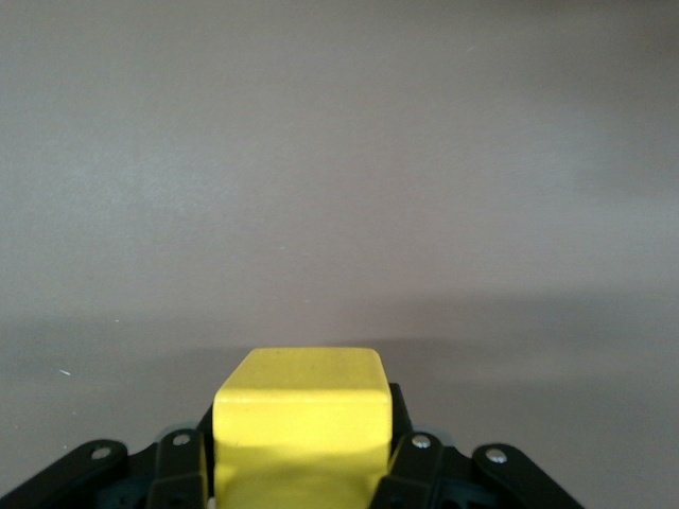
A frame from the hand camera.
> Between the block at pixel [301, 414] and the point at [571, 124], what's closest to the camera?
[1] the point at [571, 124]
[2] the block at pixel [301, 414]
2
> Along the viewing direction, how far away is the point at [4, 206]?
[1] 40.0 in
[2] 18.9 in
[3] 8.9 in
3
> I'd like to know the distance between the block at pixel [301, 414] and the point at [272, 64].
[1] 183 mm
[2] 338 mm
1
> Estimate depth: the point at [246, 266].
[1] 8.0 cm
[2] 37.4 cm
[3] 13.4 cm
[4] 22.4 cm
4
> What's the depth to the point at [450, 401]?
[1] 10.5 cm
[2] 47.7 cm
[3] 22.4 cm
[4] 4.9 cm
3
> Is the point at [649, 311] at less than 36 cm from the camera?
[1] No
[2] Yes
2
